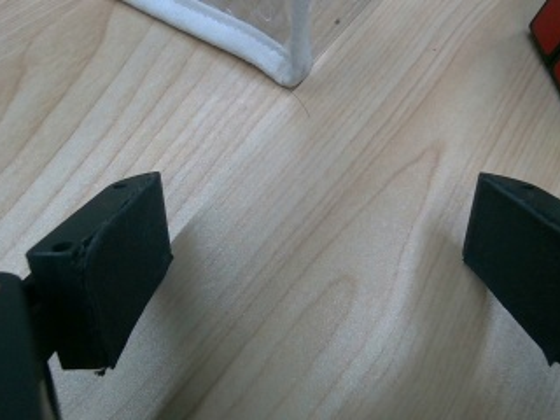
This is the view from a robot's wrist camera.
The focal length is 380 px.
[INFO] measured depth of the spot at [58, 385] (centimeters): 8.8
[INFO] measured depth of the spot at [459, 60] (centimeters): 12.7
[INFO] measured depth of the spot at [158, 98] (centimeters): 12.2
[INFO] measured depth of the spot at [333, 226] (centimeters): 10.3
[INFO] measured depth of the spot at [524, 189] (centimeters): 7.3
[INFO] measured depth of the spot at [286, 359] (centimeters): 8.9
